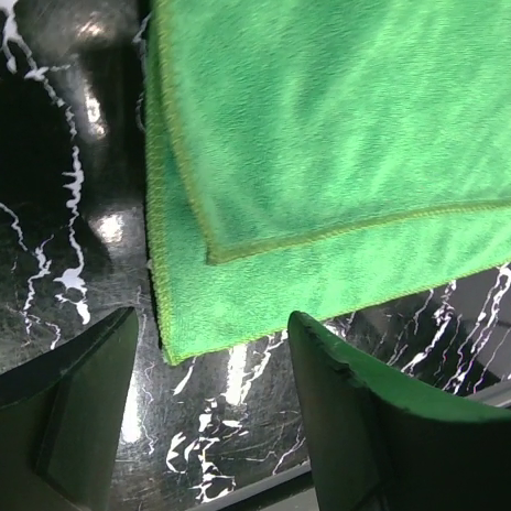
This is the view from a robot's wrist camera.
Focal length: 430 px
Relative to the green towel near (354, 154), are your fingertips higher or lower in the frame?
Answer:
lower
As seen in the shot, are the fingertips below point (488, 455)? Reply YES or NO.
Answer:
NO
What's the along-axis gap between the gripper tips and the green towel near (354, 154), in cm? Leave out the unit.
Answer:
6.5
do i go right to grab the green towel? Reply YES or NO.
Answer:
YES
